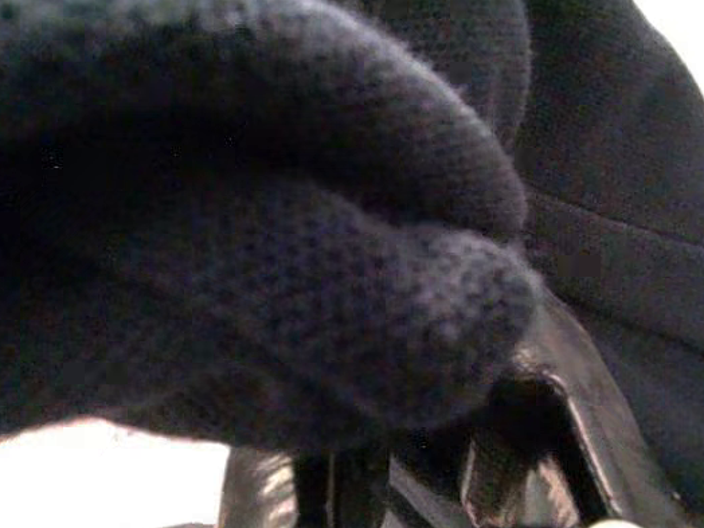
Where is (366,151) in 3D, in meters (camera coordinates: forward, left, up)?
(0.050, -0.001, 0.010)

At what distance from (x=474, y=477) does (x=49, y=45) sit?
6.4 centimetres

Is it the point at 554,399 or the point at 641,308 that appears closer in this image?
the point at 554,399

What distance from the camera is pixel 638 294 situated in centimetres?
9.3

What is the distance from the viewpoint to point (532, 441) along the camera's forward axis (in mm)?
62

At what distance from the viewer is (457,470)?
0.223ft

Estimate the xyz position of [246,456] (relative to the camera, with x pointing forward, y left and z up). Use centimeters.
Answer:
(6.3, 1.2, -2.2)

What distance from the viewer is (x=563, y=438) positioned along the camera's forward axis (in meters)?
0.059

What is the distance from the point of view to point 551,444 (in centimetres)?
6.0

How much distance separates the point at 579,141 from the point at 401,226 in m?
0.048

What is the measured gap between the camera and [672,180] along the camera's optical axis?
3.55 inches

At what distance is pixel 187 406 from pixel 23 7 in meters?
0.039

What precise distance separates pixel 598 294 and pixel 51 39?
3.43 inches

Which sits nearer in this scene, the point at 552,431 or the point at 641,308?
the point at 552,431

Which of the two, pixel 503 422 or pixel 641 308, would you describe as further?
pixel 641 308

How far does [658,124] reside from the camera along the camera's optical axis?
0.289ft

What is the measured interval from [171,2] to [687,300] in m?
0.092

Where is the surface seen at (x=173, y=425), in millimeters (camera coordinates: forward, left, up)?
(57, 18, -17)

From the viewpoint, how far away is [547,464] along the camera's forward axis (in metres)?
0.061

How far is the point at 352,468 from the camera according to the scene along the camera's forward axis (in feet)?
0.201

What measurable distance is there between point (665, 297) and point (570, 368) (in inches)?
1.75
